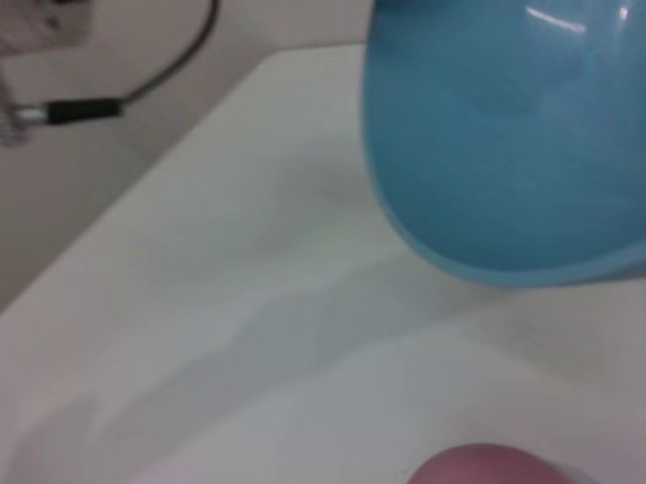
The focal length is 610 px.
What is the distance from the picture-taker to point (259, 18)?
2.197 feet

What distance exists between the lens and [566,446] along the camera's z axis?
0.244 metres

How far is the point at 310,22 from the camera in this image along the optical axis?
630 mm

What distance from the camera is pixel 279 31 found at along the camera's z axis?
0.673m
